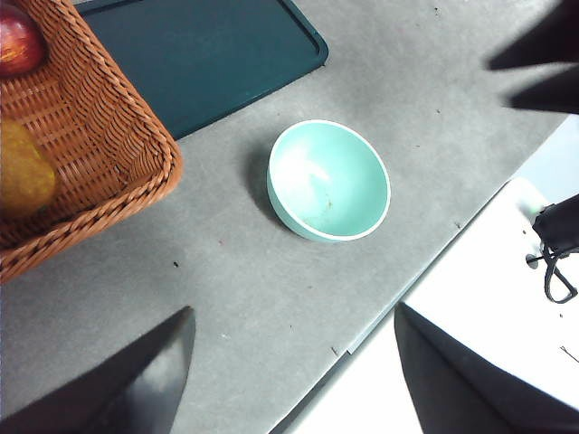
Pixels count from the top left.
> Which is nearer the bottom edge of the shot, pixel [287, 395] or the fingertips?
Pixel [287, 395] is nearer the bottom of the shot than the fingertips.
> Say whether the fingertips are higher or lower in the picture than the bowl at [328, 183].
In the picture, the fingertips appear lower than the bowl at [328, 183].
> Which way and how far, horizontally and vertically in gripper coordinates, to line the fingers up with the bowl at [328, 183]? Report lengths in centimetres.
You'd move 3.3 cm right and 4.6 cm down.
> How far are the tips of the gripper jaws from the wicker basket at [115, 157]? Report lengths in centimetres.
27.8 cm.
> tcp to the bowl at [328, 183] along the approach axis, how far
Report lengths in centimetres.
31.4 cm or so.
